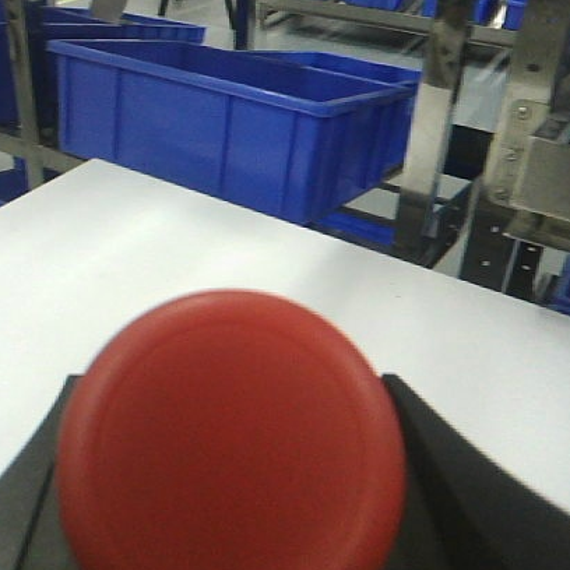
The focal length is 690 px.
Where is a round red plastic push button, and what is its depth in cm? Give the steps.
Location: (231, 456)
Edges: (60, 444), (401, 444)
Size in pixels = 401 - 60 = 341 px
Real size ~ 4.1 cm
Depth = focal length * real size / size in pixels = 690 * 4.1 / 341 = 8.3 cm
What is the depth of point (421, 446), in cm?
9.4
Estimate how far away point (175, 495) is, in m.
0.080
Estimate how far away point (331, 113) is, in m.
0.847
